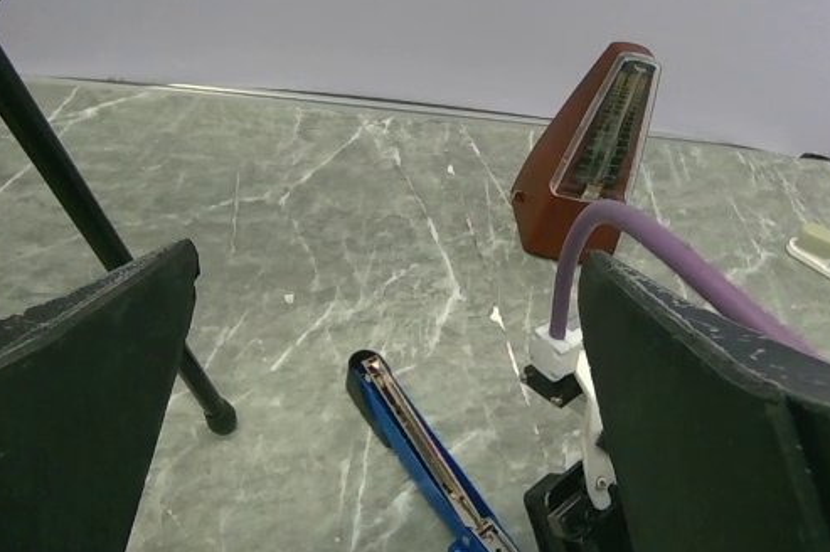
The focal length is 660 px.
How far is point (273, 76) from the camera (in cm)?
76.0
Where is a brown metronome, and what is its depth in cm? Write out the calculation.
Location: (585, 160)
Edge pixels: (529, 252), (652, 59)
Size in pixels = √((652 - 529)² + (252 - 59)²) = 229 px
Physical size ≈ 20.9 cm
Depth = focal length · physical size / size in pixels = 660 · 20.9 / 229 = 60.2 cm
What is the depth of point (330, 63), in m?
0.759
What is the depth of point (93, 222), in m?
0.291
